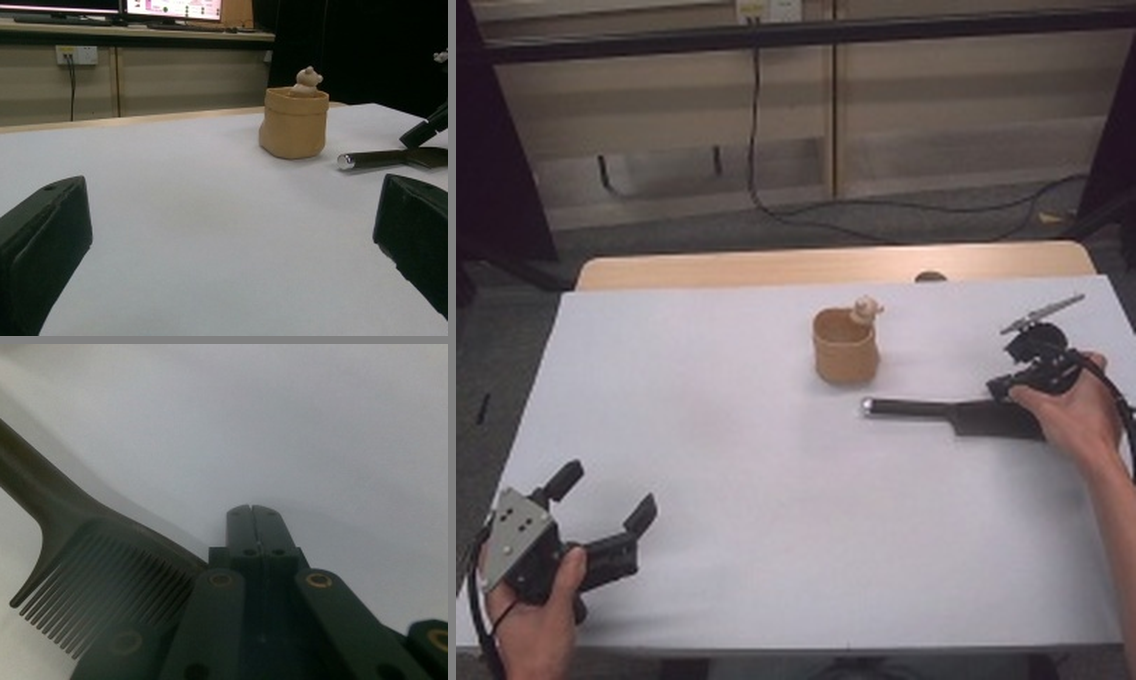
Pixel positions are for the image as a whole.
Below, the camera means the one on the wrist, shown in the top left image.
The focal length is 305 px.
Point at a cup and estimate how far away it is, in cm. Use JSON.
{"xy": [293, 122], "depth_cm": 35.6}
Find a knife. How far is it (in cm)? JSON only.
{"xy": [409, 159], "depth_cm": 38.7}
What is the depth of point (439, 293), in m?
0.071
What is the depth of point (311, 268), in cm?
21.7
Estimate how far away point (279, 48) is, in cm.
146.2
